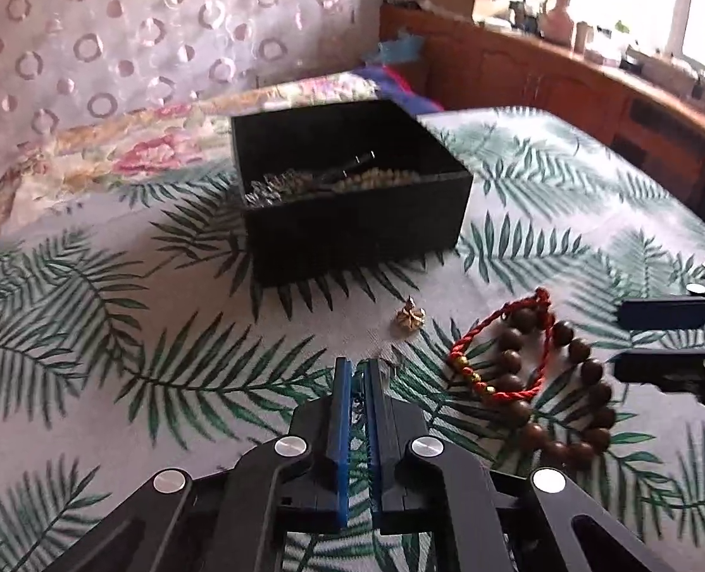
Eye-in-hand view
Prompt: Which is further into the scene, the point at 350,50 or the point at 229,373? Tell me briefly.
Response: That's the point at 350,50.

Prompt: Of the point at 535,18 and the point at 111,229, which has the smaller depth? Tell me briefly.
Response: The point at 111,229, by the look of it.

Prompt: Need to know if the point at 682,178 is further from the camera than the point at 597,320. (yes/no)
Response: Yes.

